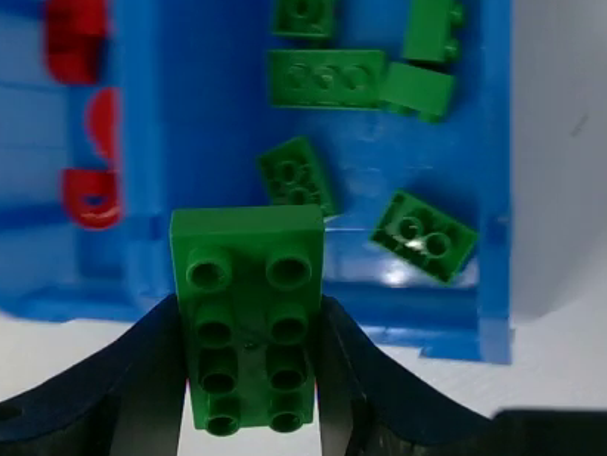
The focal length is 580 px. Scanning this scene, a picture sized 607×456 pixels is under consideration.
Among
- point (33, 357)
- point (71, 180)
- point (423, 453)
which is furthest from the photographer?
point (33, 357)

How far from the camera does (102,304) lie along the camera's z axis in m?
0.34

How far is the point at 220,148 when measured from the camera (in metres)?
0.29

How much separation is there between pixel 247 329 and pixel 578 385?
238mm

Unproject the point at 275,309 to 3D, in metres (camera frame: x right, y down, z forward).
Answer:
(-0.006, 0.018, 0.129)

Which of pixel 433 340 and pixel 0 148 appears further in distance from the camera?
pixel 0 148

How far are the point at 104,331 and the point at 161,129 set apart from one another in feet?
0.70

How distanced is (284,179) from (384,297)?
0.281ft

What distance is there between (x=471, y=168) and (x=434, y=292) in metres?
0.07

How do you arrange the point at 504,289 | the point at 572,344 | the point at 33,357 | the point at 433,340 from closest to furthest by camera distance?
1. the point at 504,289
2. the point at 433,340
3. the point at 572,344
4. the point at 33,357

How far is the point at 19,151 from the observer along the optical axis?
359 mm

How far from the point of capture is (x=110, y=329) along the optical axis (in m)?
0.41

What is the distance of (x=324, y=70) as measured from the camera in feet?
1.03

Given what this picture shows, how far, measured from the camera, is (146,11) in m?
0.24

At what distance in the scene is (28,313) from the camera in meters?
0.36

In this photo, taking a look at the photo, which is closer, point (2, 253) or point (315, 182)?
point (315, 182)

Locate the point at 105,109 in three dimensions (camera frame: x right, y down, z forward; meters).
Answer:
(-0.121, -0.072, 0.348)

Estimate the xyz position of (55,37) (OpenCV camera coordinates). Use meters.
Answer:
(-0.161, -0.123, 0.367)

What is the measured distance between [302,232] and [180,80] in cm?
16.5

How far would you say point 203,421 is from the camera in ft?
0.48

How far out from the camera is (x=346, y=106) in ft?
1.04

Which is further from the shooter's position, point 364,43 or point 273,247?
point 364,43

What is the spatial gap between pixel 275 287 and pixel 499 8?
13.5 centimetres
